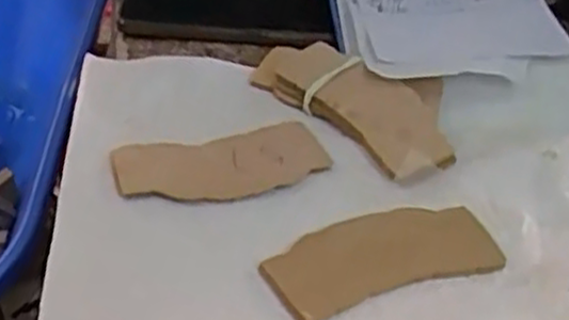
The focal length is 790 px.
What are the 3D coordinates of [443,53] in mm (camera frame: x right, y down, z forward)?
(99, -67, 497)

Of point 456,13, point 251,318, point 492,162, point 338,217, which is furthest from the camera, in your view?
point 456,13

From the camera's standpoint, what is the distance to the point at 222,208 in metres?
0.387

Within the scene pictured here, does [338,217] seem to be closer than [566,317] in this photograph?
No

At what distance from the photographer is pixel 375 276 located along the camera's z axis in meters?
0.363

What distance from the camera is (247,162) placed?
412mm

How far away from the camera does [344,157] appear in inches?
17.19

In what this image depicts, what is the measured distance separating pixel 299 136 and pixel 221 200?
0.236 ft

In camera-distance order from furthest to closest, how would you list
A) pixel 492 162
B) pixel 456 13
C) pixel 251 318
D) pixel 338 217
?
pixel 456 13, pixel 492 162, pixel 338 217, pixel 251 318

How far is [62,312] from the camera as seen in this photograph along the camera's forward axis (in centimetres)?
33.4

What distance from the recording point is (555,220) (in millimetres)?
410

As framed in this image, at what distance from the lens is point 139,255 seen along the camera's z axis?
36.3 centimetres

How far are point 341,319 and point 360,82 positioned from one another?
169 millimetres

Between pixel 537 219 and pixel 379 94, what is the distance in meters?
0.112

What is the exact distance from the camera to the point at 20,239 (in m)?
0.512

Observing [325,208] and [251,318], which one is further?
[325,208]

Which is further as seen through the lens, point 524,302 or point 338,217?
point 338,217

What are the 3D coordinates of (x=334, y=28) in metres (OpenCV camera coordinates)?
(0.032, -0.084, 0.505)

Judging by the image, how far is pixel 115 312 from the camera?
1.103 feet

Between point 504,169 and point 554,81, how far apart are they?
0.087 meters

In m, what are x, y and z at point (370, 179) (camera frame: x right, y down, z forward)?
(0.046, 0.010, 0.423)

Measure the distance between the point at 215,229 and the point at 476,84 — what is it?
0.644ft

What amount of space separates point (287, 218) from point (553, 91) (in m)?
0.203
